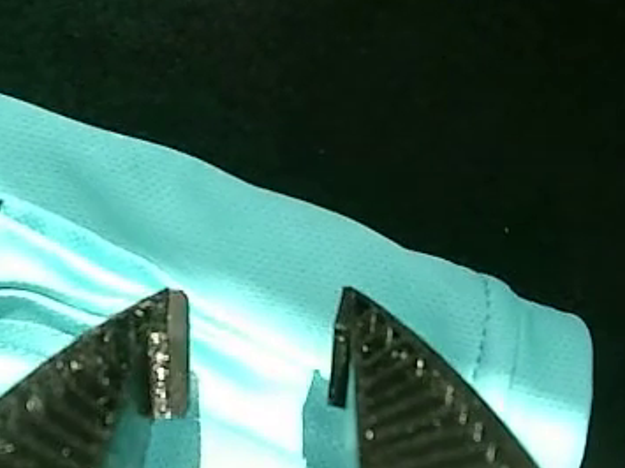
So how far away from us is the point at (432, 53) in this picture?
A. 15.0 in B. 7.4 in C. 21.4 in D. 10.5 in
B
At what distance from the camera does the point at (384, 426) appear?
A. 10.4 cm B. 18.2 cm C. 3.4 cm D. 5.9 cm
A
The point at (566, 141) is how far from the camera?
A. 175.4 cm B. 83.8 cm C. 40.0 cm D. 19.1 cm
D
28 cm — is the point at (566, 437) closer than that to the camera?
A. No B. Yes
B
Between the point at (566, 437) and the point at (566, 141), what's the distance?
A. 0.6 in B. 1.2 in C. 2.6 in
C
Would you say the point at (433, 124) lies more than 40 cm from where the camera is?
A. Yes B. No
B
